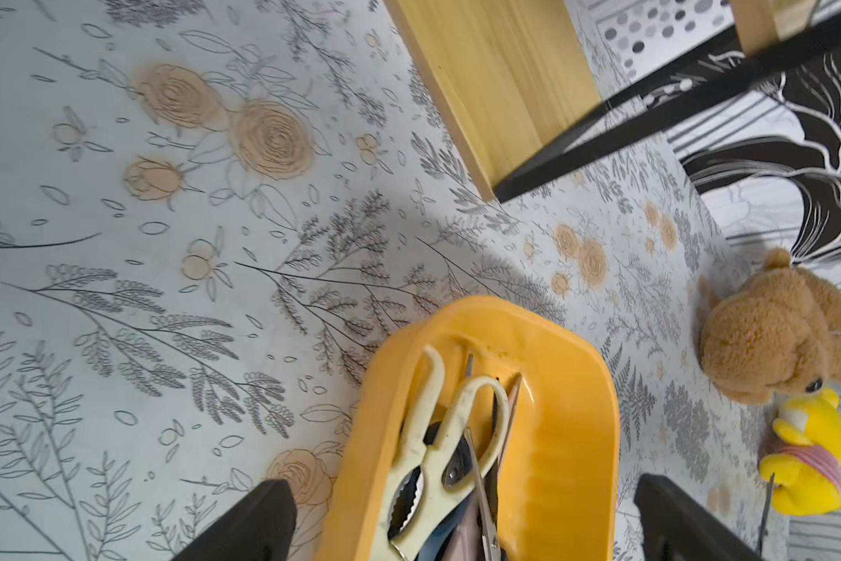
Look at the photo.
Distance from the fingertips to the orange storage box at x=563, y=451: 18.4 centimeters.
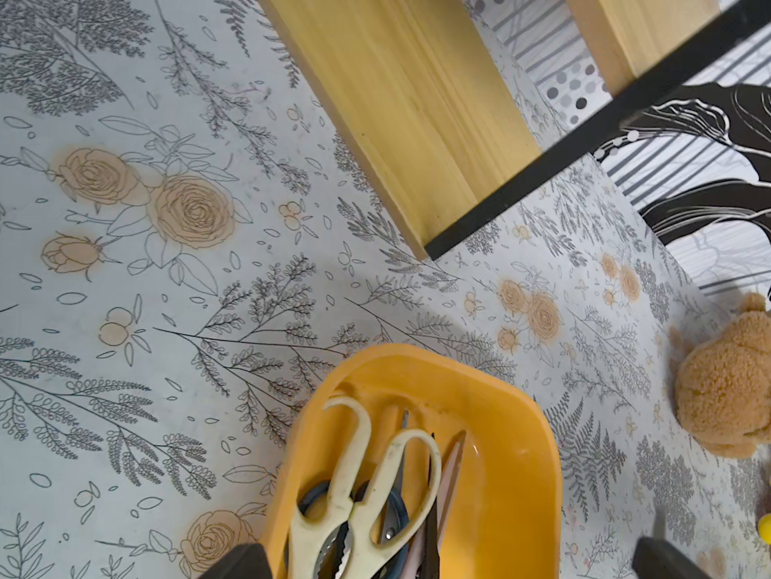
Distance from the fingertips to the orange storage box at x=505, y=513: 18.4 centimeters.
